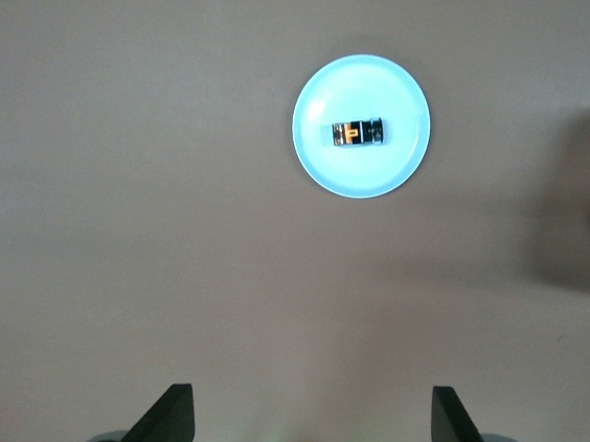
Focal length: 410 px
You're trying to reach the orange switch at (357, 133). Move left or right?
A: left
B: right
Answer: B
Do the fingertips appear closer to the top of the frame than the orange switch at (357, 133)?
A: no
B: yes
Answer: A
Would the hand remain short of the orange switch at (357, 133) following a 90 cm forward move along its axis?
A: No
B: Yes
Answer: A
